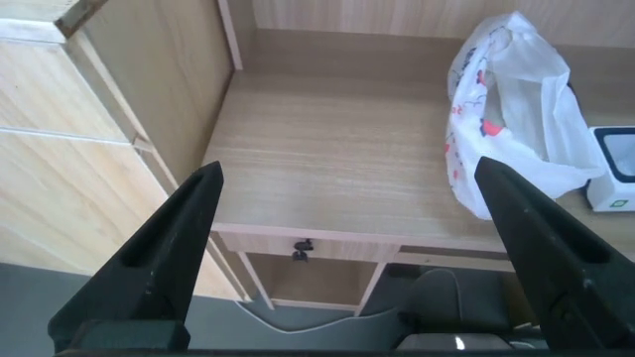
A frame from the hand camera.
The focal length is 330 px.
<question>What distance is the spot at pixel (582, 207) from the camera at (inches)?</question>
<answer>17.5 inches</answer>
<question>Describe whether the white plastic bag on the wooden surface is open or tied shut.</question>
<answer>open</answer>
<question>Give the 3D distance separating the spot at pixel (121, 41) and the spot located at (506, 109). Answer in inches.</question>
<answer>21.1 inches</answer>
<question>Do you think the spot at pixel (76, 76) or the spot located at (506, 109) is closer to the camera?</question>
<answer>the spot at pixel (76, 76)</answer>
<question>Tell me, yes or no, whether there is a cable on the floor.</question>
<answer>yes</answer>
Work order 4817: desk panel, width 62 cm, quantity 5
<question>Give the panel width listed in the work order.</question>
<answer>62 cm</answer>
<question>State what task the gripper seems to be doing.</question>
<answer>reaching toward a desk, perhaps to handle the bag</answer>
